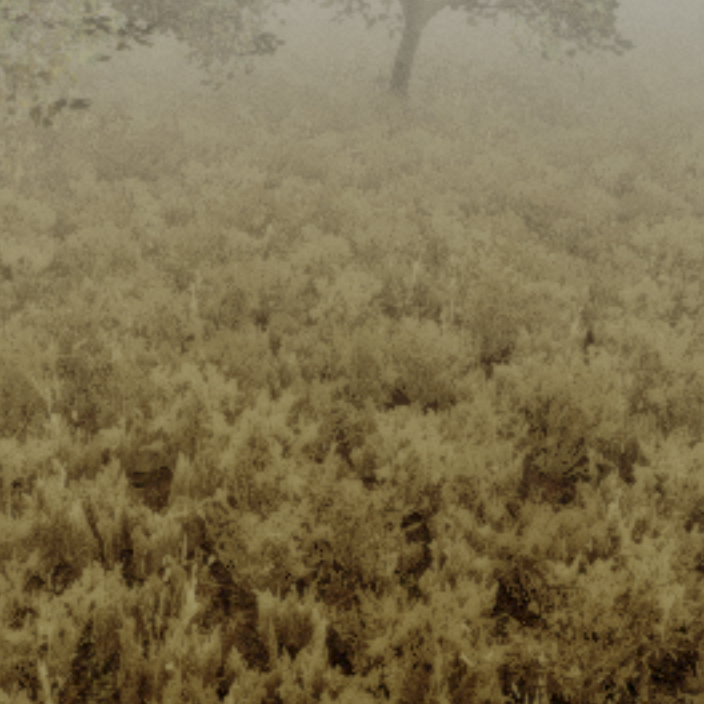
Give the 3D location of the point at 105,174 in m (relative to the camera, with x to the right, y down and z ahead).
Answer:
(-2.92, -2.11, 9.68)

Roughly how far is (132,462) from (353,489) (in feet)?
5.01

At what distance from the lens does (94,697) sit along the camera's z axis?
406 cm

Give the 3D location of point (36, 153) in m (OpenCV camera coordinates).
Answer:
(-4.05, -2.54, 10.34)

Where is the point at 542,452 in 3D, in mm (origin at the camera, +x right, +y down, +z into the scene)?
(1189, 558, 5870)

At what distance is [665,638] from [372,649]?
4.34 feet

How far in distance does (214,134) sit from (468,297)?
482cm

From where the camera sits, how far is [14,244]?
6.89 m

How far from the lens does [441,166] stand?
11.6 meters

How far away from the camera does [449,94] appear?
573 inches

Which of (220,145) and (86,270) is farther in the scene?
(220,145)

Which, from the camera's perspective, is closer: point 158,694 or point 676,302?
point 158,694

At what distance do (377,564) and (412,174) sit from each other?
6.96 metres

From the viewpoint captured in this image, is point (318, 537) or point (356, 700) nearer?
point (356, 700)

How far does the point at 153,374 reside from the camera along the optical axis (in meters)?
5.38

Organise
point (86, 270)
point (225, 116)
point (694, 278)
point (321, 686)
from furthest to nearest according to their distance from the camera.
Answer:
point (225, 116), point (694, 278), point (86, 270), point (321, 686)

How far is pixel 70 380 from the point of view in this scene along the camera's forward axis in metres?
6.16

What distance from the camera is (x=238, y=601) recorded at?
15.2 feet

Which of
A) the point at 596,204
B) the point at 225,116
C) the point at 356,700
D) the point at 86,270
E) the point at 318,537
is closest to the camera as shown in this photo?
the point at 356,700

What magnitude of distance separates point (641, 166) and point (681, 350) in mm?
6321

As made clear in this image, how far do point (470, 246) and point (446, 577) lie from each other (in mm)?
3932

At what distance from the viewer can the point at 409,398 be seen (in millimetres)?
6426

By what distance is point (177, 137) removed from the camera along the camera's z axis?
11.8 meters
